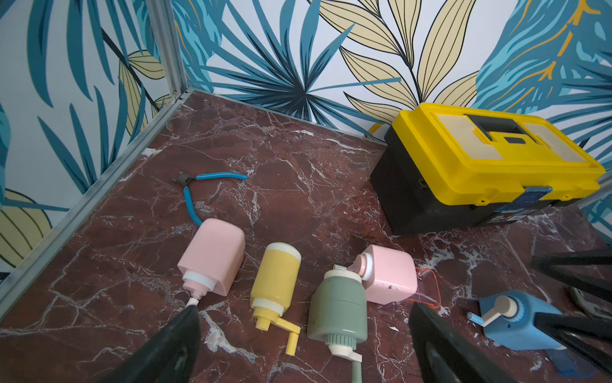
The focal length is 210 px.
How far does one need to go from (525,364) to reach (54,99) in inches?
30.92

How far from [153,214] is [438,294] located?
482 millimetres

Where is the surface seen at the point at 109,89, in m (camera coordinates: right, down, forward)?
(-0.346, -0.166, 0.377)

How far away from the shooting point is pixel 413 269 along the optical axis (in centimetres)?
29.2

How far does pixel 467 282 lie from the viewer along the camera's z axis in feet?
1.29

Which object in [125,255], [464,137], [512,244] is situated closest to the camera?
[125,255]

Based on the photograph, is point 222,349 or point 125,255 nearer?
point 222,349

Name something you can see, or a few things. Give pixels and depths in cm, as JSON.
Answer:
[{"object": "yellow sharpener", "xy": [276, 275], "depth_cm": 24.2}, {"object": "blue-handled cutters", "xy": [185, 179], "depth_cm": 37.0}, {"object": "blue sharpener", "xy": [516, 331], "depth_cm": 30.2}]

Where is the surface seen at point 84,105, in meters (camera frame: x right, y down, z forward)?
(-0.351, -0.126, 0.340)

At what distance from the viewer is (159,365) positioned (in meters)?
0.07

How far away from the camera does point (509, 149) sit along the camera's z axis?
1.097 ft

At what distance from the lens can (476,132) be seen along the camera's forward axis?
34.6cm

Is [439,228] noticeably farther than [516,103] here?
No

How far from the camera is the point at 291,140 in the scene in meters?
0.50

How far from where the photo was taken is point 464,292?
0.38 meters

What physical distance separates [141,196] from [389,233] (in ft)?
1.43

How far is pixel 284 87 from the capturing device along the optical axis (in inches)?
20.93

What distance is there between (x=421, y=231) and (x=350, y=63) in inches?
14.43
